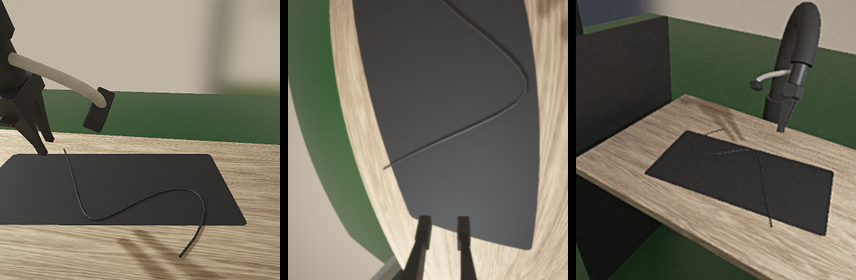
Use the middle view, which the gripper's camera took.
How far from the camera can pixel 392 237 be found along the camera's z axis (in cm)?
55.3

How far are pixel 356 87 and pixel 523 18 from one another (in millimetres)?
305

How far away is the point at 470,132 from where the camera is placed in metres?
0.233

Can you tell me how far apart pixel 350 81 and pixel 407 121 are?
0.529ft

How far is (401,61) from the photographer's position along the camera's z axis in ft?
0.839

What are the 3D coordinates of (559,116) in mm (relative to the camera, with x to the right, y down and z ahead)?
(130, -25, 159)

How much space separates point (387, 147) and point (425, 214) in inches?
6.05

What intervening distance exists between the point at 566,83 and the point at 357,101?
347mm

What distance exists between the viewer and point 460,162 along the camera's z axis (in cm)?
26.2

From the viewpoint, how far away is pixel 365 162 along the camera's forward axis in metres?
0.435

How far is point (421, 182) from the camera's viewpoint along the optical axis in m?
0.333

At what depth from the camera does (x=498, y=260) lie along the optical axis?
0.301 m

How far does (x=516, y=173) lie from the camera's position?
0.702 feet

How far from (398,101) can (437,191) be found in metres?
0.160

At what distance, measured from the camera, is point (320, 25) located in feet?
6.056

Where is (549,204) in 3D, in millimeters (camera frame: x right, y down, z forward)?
(151, 81, 199)

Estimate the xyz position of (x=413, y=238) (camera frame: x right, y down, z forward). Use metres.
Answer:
(-0.046, 0.260, 0.464)
